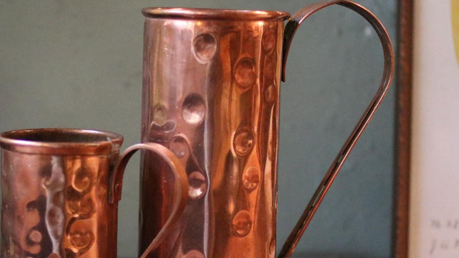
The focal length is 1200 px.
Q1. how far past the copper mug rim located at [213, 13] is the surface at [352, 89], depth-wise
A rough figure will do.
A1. about 0.22 m

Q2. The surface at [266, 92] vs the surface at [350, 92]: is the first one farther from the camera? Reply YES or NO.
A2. NO

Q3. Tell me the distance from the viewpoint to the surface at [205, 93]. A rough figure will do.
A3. about 0.68 m

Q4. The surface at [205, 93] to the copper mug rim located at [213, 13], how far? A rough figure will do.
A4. about 0.04 m

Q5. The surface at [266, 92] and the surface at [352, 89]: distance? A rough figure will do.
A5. about 0.21 m

